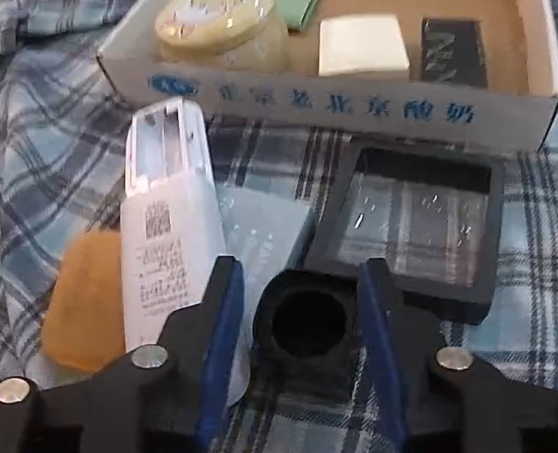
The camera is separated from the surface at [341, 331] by 134 millimeters.
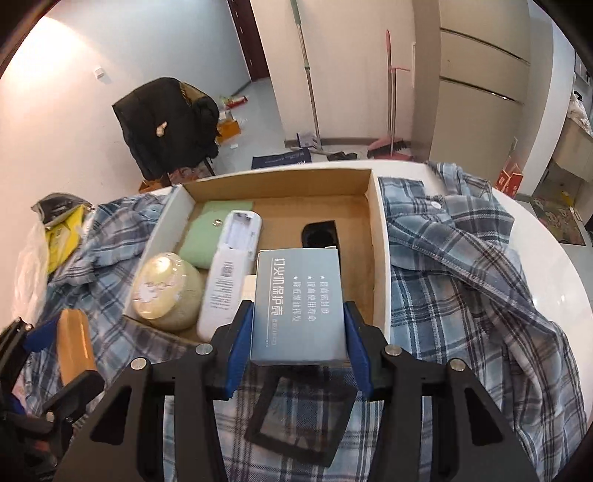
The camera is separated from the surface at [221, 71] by 2468 millimeters.
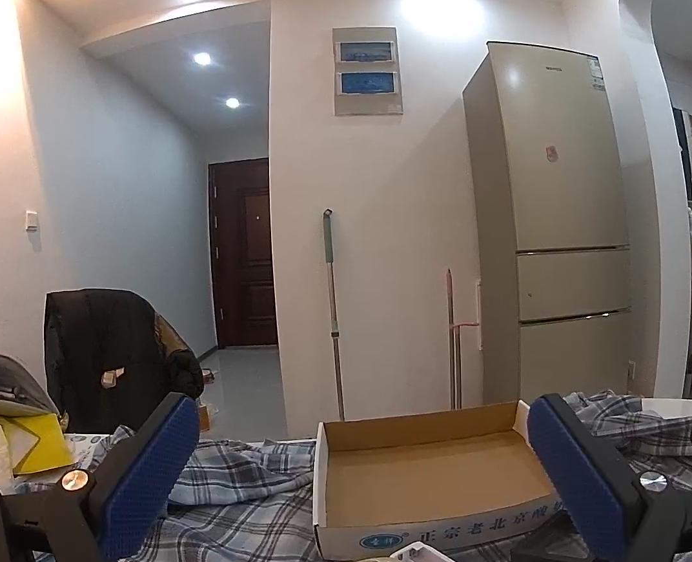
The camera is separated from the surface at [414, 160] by 1759 millimeters.
